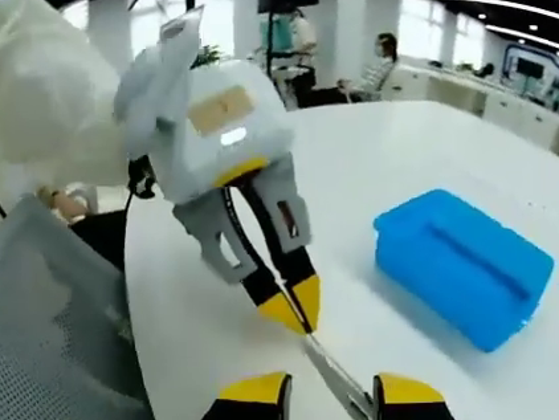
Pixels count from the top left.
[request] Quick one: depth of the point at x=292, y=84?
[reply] 2427 mm
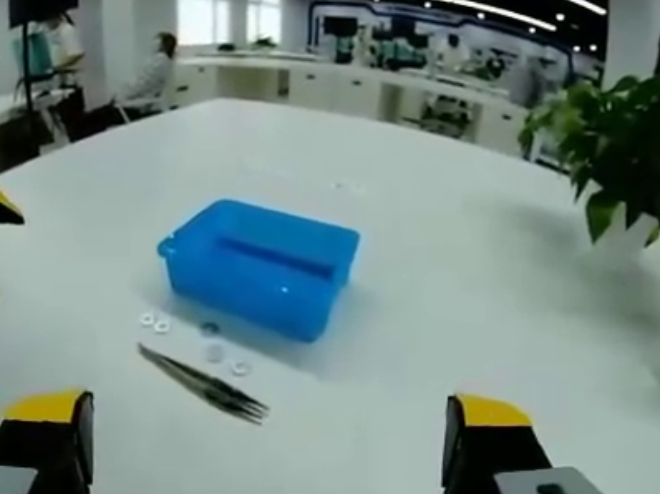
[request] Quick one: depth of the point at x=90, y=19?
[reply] 3117 mm
